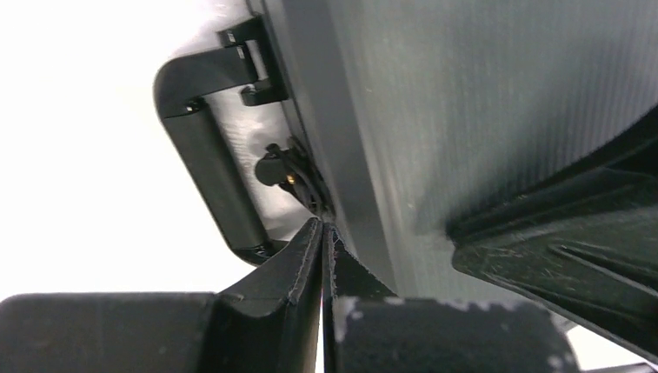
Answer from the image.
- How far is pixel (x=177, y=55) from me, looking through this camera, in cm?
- ~18.7 cm
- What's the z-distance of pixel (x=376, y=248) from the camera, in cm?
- ~15.9 cm
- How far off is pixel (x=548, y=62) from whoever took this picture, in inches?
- ~5.4 in
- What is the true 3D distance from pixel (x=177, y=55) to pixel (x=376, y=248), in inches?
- ~5.3 in
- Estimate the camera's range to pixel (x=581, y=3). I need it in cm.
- ~13.1 cm
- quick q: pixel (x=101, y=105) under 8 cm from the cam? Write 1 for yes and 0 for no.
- 0
